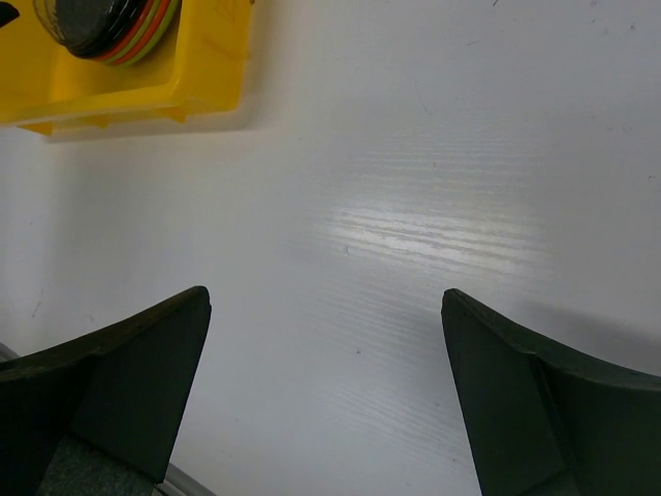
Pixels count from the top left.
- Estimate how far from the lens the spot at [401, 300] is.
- 230 mm.
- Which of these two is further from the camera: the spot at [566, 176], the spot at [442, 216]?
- The spot at [442, 216].
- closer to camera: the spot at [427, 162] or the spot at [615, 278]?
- The spot at [615, 278].
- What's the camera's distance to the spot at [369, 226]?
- 245 mm.
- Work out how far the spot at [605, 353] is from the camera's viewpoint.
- 176 mm.
